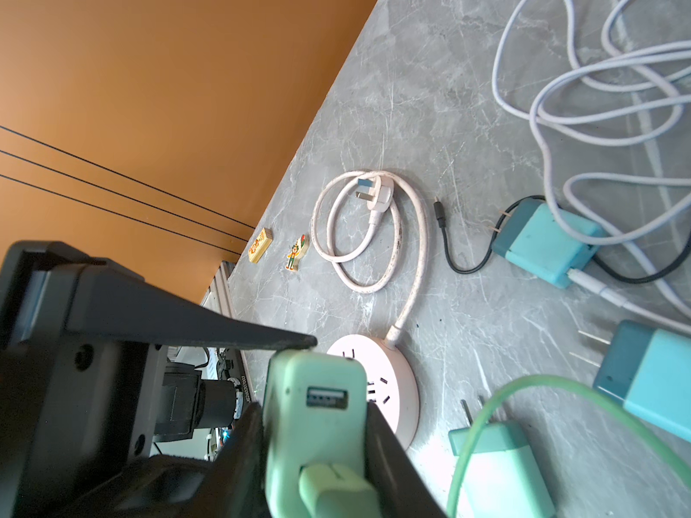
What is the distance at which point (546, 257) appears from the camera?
0.652 ft

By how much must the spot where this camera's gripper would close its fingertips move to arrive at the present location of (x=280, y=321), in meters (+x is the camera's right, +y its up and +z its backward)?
(-0.087, -0.040, -0.335)

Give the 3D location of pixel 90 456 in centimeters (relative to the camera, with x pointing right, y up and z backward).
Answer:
(-8.5, -6.2, -8.9)

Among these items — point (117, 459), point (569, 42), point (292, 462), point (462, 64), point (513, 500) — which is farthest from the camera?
point (462, 64)

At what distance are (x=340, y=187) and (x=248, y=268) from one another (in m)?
0.261

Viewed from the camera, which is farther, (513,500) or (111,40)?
(111,40)

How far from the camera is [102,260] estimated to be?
10.0cm

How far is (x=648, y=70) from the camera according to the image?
0.672ft

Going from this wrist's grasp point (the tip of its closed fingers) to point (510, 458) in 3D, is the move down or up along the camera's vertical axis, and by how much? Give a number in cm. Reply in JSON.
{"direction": "down", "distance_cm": 6.1}

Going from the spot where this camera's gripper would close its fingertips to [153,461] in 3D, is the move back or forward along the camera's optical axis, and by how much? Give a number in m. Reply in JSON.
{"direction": "forward", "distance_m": 0.019}

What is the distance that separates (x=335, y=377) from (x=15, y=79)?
613 mm

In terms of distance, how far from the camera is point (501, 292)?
0.237 metres

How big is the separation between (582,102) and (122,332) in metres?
0.311

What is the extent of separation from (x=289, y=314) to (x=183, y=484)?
30.8 cm

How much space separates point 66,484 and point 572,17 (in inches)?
15.27

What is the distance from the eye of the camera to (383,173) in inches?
13.19

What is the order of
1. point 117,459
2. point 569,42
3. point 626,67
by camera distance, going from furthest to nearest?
point 569,42
point 626,67
point 117,459

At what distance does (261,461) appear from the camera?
0.083 m

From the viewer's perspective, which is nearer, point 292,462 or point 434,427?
point 292,462

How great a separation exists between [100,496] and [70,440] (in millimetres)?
22

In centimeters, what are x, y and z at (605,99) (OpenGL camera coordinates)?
(17.9, 10.5, -22.3)

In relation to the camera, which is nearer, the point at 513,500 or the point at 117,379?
the point at 117,379

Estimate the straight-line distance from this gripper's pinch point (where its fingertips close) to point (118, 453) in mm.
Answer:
78

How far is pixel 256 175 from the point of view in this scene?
59.1 centimetres

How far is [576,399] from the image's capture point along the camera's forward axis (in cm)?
19.5

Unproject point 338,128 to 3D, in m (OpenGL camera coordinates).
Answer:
(-0.013, 0.192, -0.453)

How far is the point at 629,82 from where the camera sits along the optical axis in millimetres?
217
